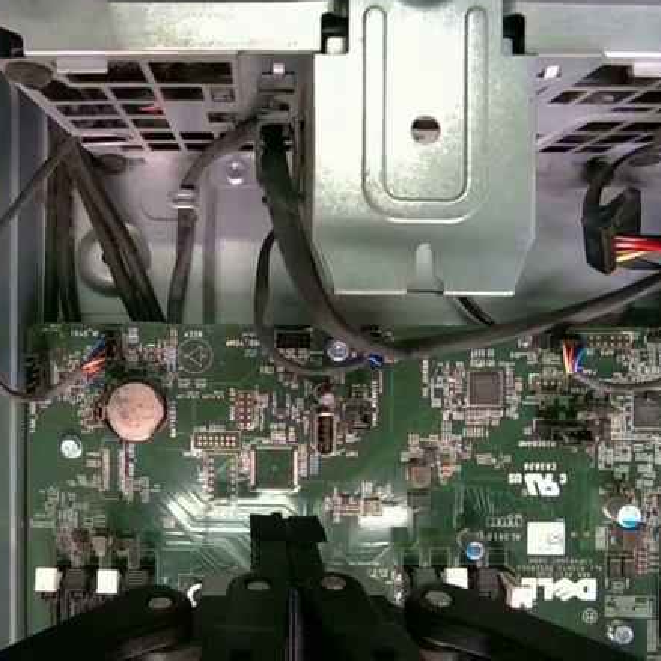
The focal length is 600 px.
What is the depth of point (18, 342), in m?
0.21
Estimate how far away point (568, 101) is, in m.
0.16
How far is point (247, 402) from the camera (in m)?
0.21
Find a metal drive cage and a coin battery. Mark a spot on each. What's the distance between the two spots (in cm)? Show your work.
Metal drive cage: pixel (416, 136), depth ~ 12.9 cm
Coin battery: pixel (133, 410), depth ~ 20.5 cm
Difference across the image ~ 10.5 cm
Depth difference = 20.5 - 12.9 = 7.6 cm
Total distance = sqrt(difference across the image**2 + depth difference**2) = sqrt(10.5**2 + 7.6**2) = 13.0 cm
